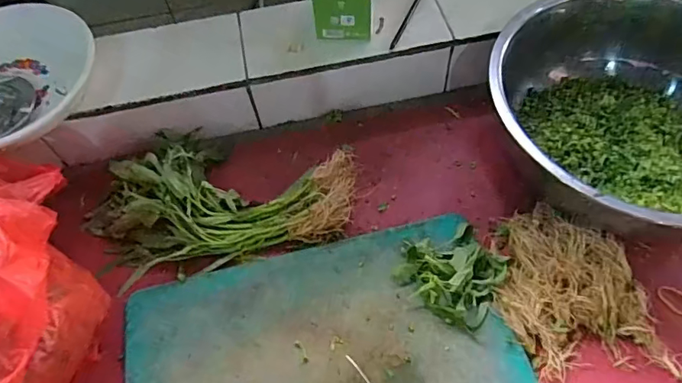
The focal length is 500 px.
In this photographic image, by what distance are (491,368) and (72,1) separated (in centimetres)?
167.7

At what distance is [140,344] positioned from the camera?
0.60m

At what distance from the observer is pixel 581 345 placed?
1.866 ft

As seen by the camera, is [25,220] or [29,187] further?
[29,187]

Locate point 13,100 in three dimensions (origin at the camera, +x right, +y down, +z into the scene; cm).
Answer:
(-45.7, -12.8, 68.8)

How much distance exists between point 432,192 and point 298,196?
0.19m

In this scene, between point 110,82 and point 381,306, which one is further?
point 110,82

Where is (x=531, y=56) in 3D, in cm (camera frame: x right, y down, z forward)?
(26.8, -19.2, 68.9)

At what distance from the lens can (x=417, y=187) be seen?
0.70 m

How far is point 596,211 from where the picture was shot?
62.0 cm

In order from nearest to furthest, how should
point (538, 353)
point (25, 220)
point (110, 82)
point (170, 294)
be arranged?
1. point (25, 220)
2. point (538, 353)
3. point (170, 294)
4. point (110, 82)

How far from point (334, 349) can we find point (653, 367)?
348 millimetres

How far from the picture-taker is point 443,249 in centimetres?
63.5

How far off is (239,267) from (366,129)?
28.1cm

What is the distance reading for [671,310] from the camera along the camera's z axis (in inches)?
23.36

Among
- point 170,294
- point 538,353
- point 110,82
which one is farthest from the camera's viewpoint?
point 110,82

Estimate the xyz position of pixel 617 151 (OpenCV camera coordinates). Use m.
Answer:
(0.346, -0.051, 0.619)

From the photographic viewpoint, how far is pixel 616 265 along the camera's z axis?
22.64 inches

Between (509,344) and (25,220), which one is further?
(509,344)

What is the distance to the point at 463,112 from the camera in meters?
0.76

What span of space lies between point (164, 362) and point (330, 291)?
206 millimetres

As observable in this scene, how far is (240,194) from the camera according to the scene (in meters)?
0.70

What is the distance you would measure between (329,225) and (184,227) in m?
0.19
